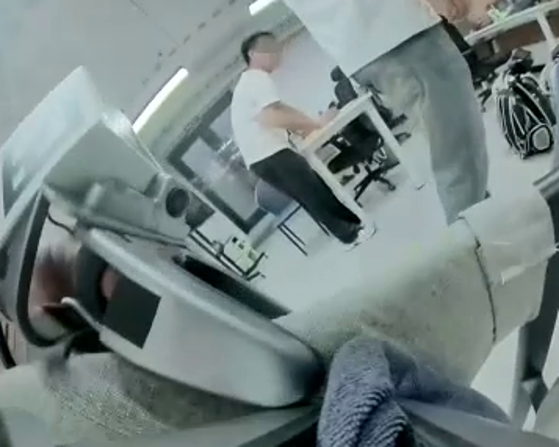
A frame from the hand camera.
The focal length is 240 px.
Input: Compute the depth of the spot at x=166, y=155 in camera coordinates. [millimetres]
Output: About 5304 millimetres.
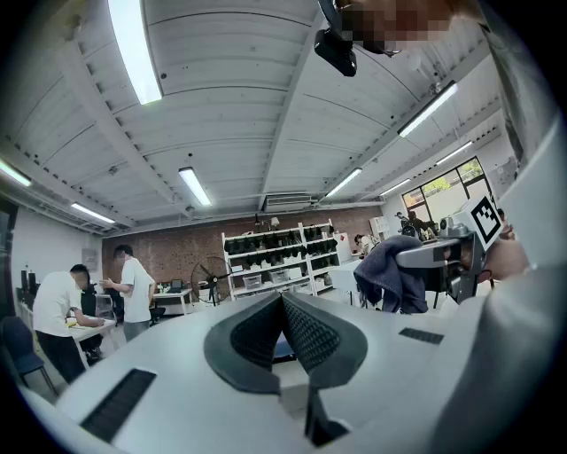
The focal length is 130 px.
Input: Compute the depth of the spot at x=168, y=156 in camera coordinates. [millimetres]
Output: About 1514 millimetres.
